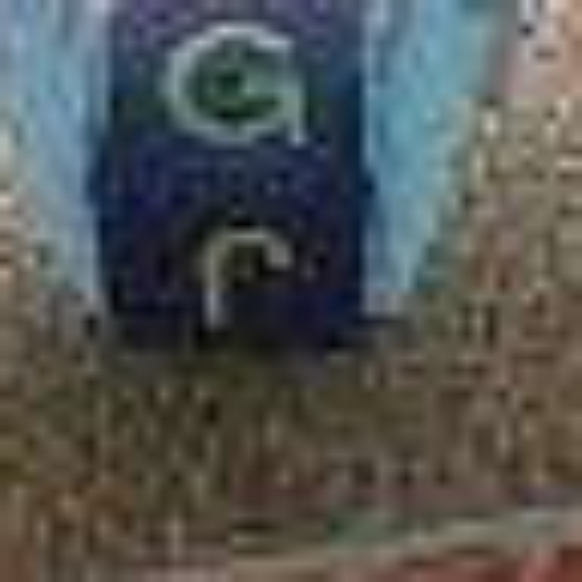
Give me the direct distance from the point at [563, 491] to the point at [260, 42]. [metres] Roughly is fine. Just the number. 0.07
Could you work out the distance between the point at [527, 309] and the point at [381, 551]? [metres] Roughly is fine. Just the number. 0.04
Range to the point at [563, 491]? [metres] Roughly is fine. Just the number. 0.17
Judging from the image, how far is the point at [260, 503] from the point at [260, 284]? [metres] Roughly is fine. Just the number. 0.03
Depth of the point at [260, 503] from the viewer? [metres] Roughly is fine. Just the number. 0.17
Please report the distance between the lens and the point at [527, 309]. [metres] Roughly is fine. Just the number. 0.19
